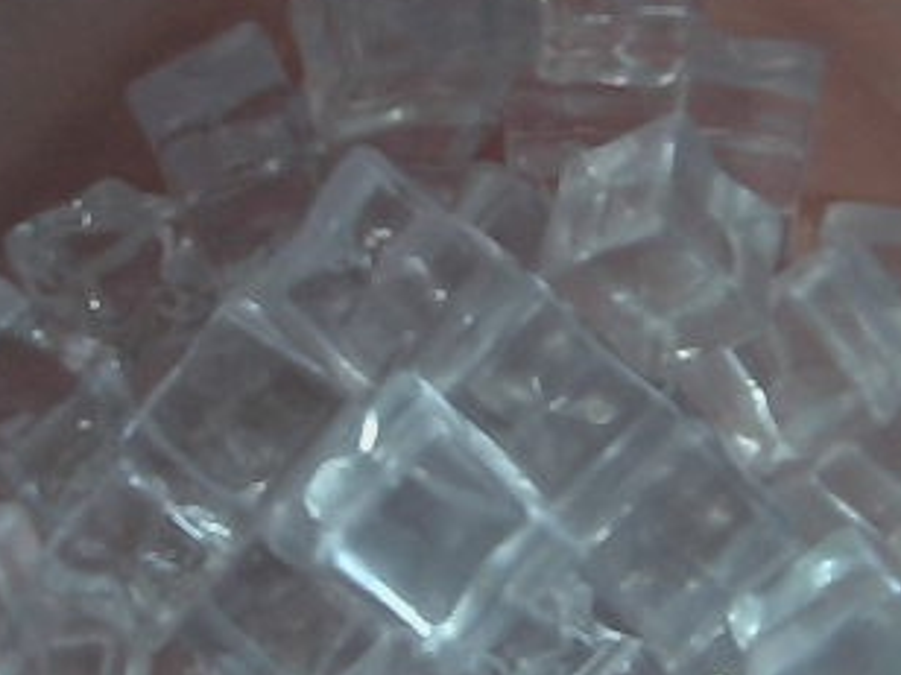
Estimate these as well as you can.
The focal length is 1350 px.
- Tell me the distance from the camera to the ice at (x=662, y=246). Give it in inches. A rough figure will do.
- 7 inches
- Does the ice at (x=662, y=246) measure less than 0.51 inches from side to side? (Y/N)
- N
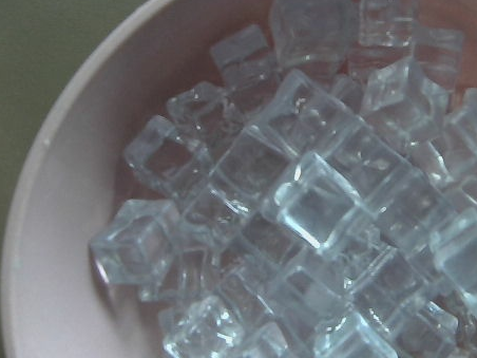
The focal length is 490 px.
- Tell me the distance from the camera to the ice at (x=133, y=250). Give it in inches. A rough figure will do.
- 6 inches
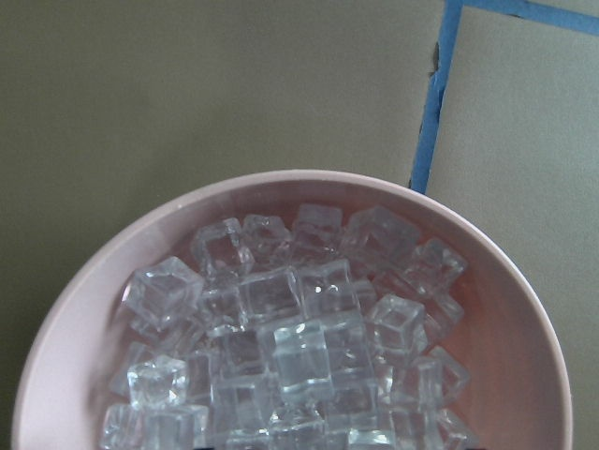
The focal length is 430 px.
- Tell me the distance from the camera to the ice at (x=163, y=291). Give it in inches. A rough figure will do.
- 7 inches
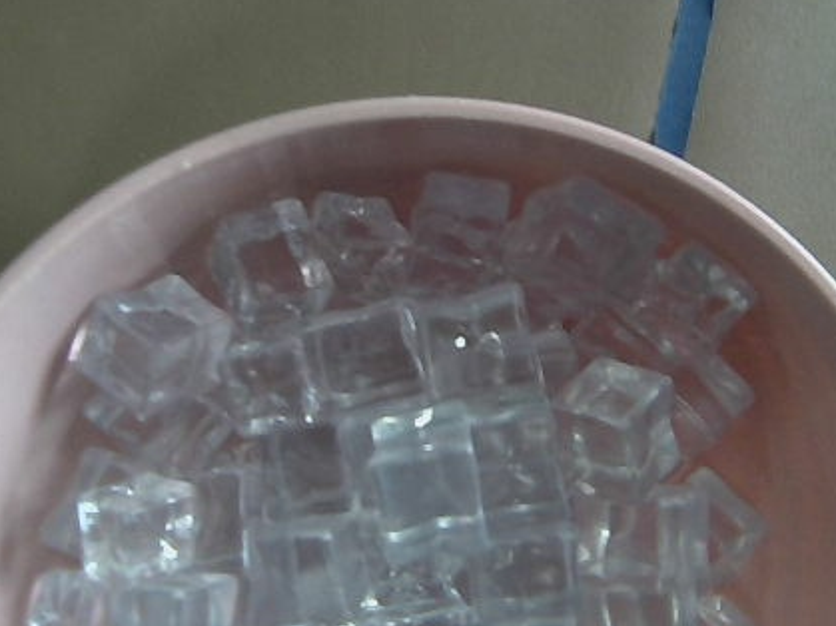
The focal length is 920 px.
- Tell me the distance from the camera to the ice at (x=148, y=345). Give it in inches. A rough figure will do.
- 8 inches
